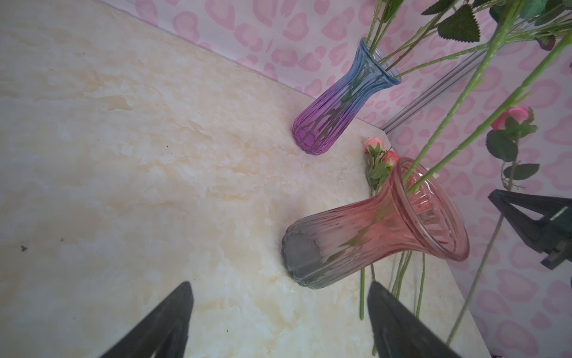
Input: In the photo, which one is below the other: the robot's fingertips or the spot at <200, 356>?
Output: The spot at <200, 356> appears below the robot's fingertips in the photo.
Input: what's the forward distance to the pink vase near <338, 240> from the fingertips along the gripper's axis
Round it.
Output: Around 13 centimeters forward.
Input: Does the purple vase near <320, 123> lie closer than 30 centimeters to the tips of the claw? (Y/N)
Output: N
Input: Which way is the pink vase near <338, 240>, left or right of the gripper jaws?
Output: The answer is right.
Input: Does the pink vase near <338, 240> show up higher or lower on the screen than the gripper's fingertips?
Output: In the image, the pink vase near <338, 240> appears higher than the gripper's fingertips.
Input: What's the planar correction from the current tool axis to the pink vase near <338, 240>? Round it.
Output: You'd move 8 centimeters right and 9 centimeters down.
